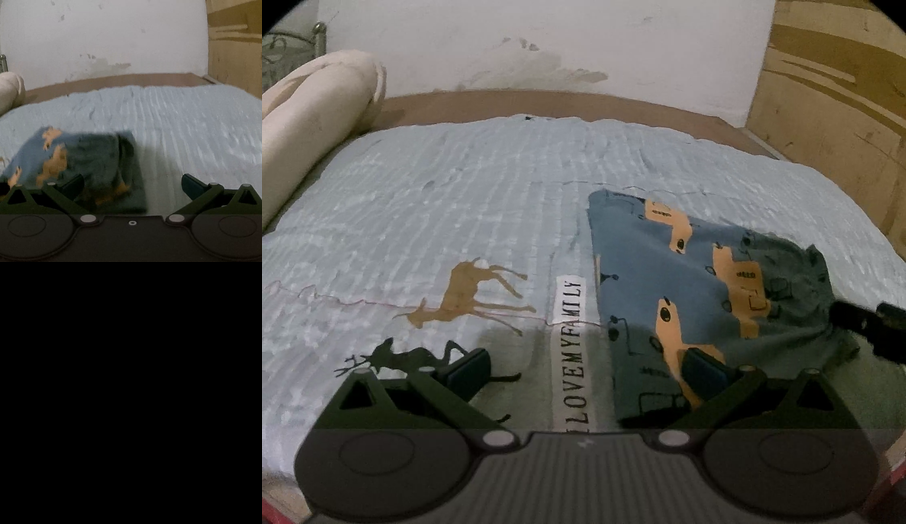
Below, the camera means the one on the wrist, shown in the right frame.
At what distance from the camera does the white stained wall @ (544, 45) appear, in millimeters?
roughly 1015 mm
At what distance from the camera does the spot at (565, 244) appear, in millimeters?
roughly 251 mm
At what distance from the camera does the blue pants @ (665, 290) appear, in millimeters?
roughly 202 mm
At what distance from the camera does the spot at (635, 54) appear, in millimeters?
roughly 1052 mm
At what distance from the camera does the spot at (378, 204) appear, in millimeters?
roughly 280 mm
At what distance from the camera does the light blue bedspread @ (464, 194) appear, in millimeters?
roughly 307 mm
